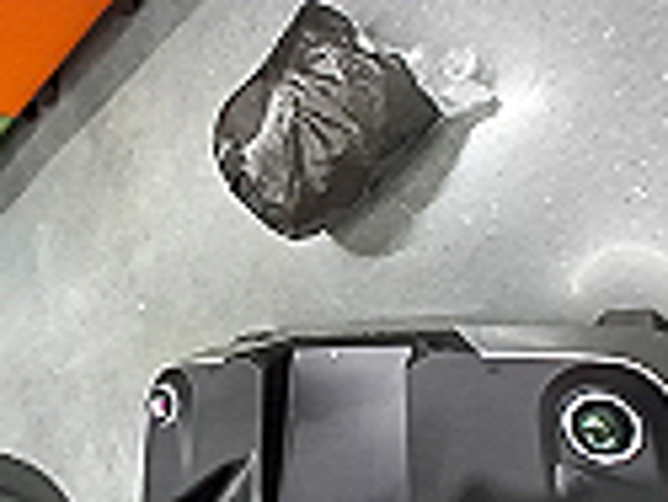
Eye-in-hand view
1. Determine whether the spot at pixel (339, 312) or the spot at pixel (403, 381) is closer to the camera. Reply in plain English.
Of the spot at pixel (339, 312) and the spot at pixel (403, 381), the lower depth value goes to the spot at pixel (403, 381).
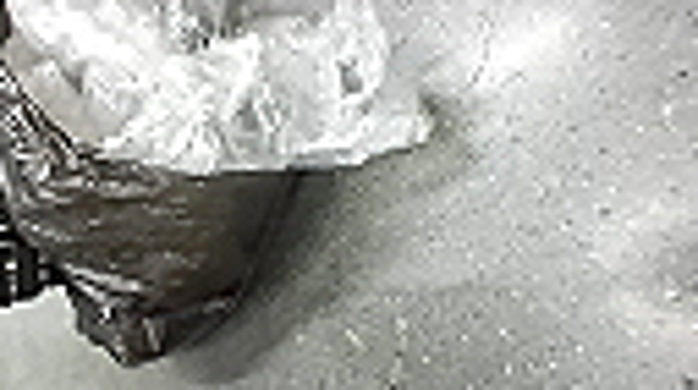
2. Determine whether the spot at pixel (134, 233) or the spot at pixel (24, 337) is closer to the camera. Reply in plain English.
Of the spot at pixel (134, 233) and the spot at pixel (24, 337), the lower depth value goes to the spot at pixel (134, 233).
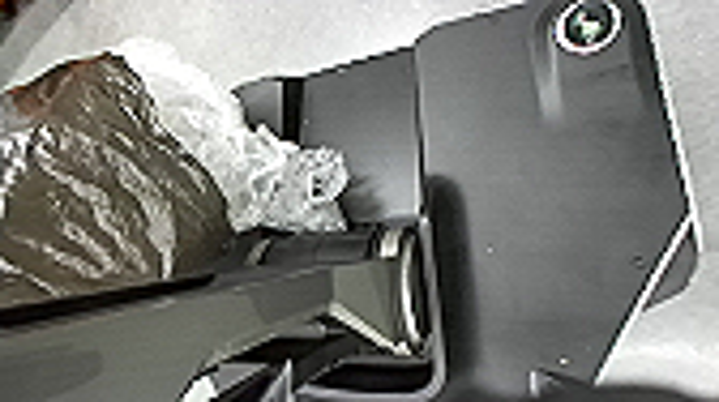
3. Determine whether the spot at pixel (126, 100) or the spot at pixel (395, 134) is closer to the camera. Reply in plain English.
Of the spot at pixel (126, 100) and the spot at pixel (395, 134), the lower depth value goes to the spot at pixel (126, 100).
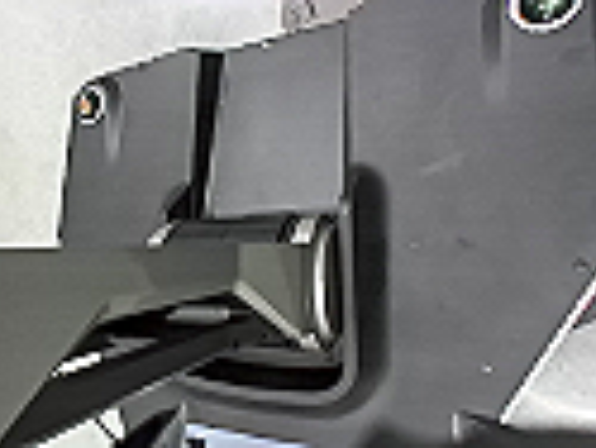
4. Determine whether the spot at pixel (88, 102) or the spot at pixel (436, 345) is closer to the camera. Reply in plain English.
Of the spot at pixel (88, 102) and the spot at pixel (436, 345), the lower depth value goes to the spot at pixel (436, 345).
